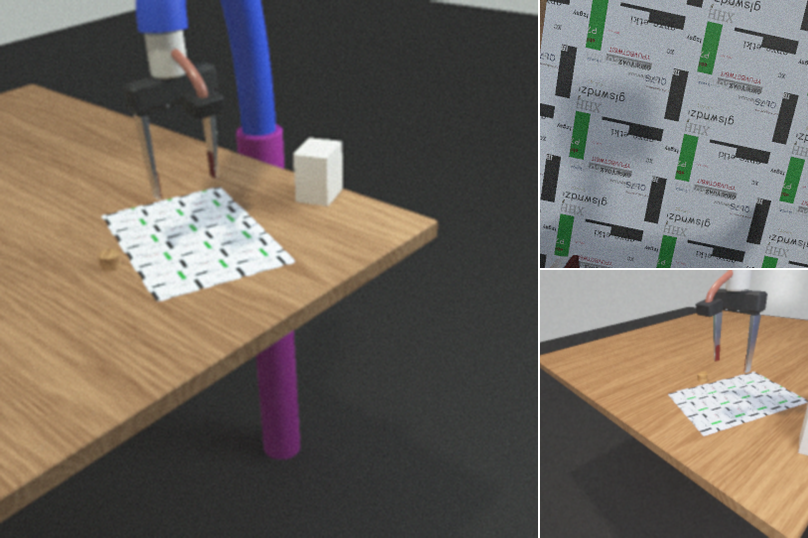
Prompt: In this picture, how far from the camera is pixel column 775, row 125?
Response: Approx. 22.0 centimetres

Prompt: How far away from the viewer does pixel column 570, row 133 sit?
Response: Approx. 23.0 centimetres

Prompt: At what distance from the camera does pixel column 713, row 29 appear?
Response: Approx. 21.5 centimetres

Prompt: Calculate the distance from pixel column 775, row 125 to pixel column 687, row 52.
Response: Approx. 6.5 centimetres

Prompt: How far is pixel column 713, row 29 to pixel column 570, row 133?
Response: Approx. 10.1 centimetres

Prompt: depth from camera for pixel column 687, row 52
Response: Approx. 21.8 centimetres

Prompt: Please determine how far apart pixel column 622, row 70 and pixel column 714, row 142 are.
Response: Approx. 6.6 centimetres

Prompt: How far away from the viewer does pixel column 622, row 70 sit?
Response: Approx. 22.3 centimetres

